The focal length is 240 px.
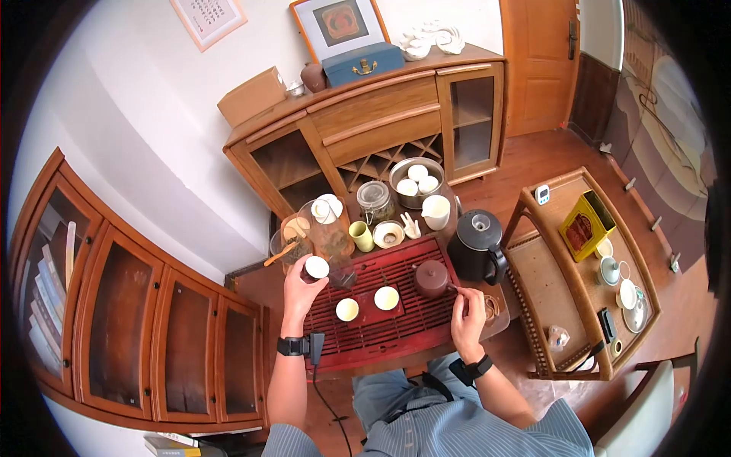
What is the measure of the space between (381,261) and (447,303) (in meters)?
0.200

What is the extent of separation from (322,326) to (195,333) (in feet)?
2.431

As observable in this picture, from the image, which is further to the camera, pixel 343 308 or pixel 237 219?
pixel 237 219

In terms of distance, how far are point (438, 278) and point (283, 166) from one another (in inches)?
42.75

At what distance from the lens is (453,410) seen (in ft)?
1.125

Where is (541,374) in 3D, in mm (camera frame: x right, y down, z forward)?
(743, 577, 654)

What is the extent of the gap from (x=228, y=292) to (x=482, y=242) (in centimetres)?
120.3

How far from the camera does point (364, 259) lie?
613mm

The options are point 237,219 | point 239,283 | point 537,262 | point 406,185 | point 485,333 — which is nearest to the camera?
point 485,333

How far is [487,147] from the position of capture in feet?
5.205

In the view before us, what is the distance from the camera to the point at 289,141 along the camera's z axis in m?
1.210

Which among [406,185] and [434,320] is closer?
[434,320]

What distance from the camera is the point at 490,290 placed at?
525 mm

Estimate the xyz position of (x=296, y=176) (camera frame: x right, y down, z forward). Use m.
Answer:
(-0.371, -0.330, 1.189)

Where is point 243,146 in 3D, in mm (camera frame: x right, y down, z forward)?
(-544, -410, 887)

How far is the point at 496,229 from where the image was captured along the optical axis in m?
0.454

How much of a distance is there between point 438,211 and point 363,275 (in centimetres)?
25.6

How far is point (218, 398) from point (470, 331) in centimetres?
108.3

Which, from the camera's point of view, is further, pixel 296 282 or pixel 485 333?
pixel 485 333

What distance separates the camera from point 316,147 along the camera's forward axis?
1003 mm

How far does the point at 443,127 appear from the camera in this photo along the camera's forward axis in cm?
102.3

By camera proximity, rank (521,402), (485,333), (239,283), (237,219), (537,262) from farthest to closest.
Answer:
(239,283), (237,219), (537,262), (485,333), (521,402)

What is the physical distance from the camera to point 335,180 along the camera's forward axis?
3.863 ft
